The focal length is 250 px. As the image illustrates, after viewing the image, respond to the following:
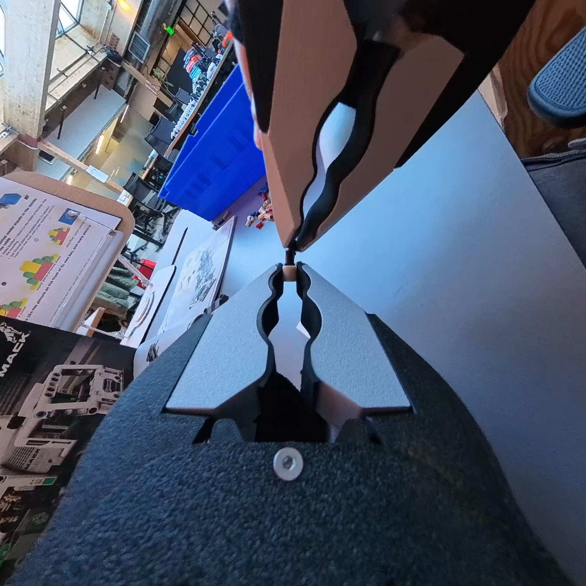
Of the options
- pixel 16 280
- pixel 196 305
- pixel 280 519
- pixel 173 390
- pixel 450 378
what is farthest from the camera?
pixel 16 280

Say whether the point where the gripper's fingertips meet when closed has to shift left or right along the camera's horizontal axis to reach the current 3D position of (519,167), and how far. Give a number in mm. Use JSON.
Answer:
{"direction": "right", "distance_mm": 128}

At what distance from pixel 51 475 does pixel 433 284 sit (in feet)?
1.558

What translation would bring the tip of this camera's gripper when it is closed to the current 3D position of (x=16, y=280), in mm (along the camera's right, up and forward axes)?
(-461, 6, 257)

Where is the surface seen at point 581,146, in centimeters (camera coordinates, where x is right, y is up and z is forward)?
(26.6, 13.5, 22.7)

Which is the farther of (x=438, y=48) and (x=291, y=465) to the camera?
(x=438, y=48)

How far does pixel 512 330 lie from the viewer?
112 mm

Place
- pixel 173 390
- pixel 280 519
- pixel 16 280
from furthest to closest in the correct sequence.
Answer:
1. pixel 16 280
2. pixel 173 390
3. pixel 280 519

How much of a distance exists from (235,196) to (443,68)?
41.3 centimetres

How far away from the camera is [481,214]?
0.467 ft

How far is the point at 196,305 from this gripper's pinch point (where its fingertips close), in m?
0.262

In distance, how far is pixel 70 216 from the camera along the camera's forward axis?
461 mm

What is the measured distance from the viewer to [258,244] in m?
0.323

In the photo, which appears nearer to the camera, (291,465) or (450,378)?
(291,465)

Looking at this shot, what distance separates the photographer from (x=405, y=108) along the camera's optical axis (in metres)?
0.093

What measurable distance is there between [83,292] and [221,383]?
486 millimetres

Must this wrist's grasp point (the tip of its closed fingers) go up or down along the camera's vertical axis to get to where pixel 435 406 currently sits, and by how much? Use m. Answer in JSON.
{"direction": "down", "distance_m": 0.044}

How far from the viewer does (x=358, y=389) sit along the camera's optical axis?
0.225 feet

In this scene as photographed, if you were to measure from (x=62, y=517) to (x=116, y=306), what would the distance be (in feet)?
11.915

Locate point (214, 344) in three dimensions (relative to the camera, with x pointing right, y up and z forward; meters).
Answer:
(-0.026, -0.017, 0.082)

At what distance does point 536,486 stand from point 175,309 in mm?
451

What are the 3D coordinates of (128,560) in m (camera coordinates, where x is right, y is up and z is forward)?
(-0.026, -0.042, 0.038)

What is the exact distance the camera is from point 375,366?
2.98 inches

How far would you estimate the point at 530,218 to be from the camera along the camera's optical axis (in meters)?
0.125

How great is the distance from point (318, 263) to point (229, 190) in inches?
11.90

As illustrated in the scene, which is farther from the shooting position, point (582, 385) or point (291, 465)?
point (582, 385)

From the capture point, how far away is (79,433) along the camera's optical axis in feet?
1.090
